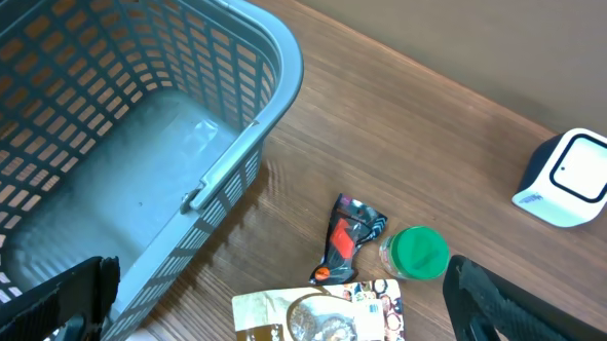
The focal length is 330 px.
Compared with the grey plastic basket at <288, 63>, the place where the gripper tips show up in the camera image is lower.
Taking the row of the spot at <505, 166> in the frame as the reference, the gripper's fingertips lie below it.
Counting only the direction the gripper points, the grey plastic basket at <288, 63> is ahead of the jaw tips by 218 millimetres.
